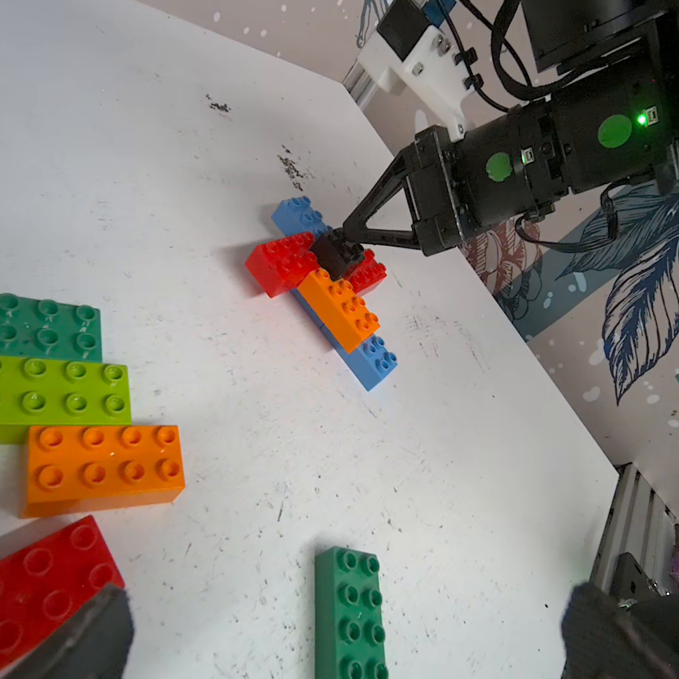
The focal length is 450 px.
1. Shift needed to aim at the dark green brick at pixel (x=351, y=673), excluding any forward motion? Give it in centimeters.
0.2 centimeters to the right / 14.7 centimeters down
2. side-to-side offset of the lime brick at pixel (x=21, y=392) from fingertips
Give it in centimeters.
14.1 centimeters to the left
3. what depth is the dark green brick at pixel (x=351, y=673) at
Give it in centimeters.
22.3 centimeters
